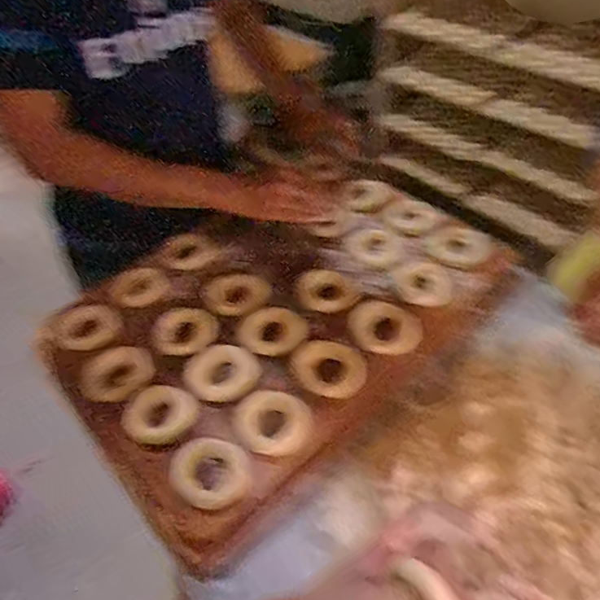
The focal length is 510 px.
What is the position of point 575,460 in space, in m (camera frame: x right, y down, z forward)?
(0.317, 0.185, 0.588)

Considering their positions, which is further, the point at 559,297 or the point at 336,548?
the point at 559,297

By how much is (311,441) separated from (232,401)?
107 millimetres

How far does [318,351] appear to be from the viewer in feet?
2.178

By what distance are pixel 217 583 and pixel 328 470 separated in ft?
0.536

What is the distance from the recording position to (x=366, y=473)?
1.905 feet

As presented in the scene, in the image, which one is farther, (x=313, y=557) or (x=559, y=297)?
(x=559, y=297)

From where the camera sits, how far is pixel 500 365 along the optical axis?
66.8 cm

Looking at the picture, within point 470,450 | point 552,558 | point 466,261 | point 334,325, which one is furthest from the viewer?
point 466,261

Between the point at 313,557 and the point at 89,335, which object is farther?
the point at 89,335

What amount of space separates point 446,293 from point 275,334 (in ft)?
0.844

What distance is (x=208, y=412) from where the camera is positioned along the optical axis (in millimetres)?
611

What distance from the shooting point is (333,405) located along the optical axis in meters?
0.623

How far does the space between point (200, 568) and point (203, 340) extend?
10.84 inches

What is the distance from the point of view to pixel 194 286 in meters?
0.749

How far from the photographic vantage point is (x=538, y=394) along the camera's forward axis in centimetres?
64.2

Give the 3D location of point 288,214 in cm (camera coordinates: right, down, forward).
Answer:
(-1.9, -13.9, 83.1)

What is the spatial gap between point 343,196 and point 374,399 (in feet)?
1.212

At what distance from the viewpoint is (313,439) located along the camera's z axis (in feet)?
1.960

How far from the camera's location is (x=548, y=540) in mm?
534

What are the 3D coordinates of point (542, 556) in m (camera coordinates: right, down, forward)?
(0.250, 0.264, 0.525)

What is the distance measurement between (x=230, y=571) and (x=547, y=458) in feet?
1.235

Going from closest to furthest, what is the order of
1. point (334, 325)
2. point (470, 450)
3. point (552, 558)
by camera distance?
point (552, 558) → point (470, 450) → point (334, 325)
